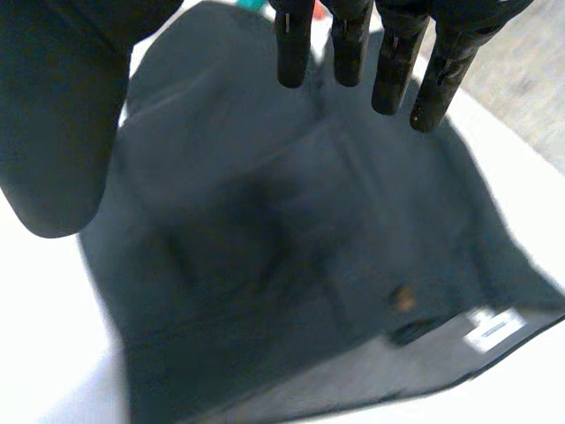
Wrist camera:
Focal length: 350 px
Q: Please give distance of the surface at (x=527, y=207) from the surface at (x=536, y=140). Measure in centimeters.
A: 25.0
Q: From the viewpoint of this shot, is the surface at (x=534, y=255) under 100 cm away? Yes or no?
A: yes
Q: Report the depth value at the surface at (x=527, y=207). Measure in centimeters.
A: 47.2
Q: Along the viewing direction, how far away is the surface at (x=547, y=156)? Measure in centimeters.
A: 63.7
